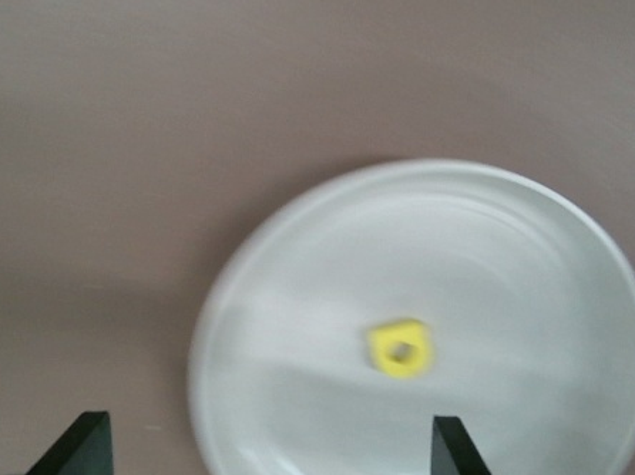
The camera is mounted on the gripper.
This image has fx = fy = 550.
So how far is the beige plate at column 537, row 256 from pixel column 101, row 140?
0.20 m
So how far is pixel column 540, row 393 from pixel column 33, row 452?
0.24 m
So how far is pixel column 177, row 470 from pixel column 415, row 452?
0.12 m
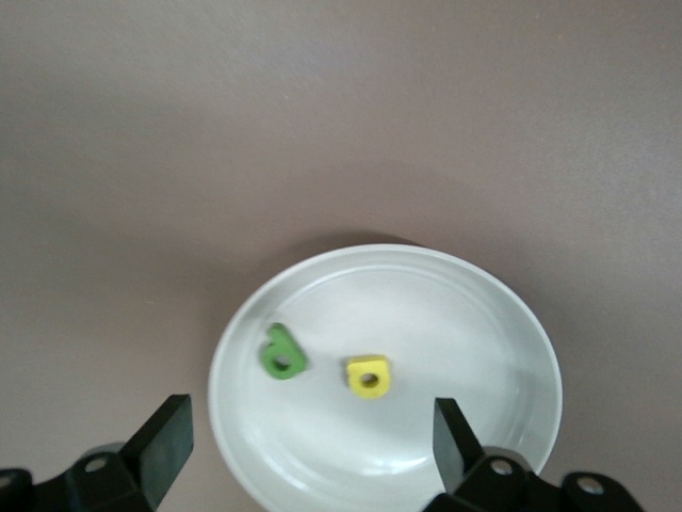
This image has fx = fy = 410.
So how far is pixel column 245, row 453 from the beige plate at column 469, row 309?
0.16 m
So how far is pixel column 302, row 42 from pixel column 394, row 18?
0.05 m
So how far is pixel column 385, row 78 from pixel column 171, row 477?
0.20 m
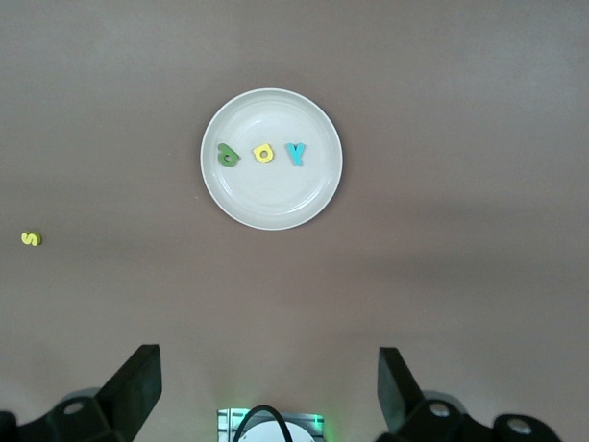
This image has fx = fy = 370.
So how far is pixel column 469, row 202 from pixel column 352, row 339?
0.29 m
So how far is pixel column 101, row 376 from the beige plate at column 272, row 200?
0.45 m
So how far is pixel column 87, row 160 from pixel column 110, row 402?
0.52 m
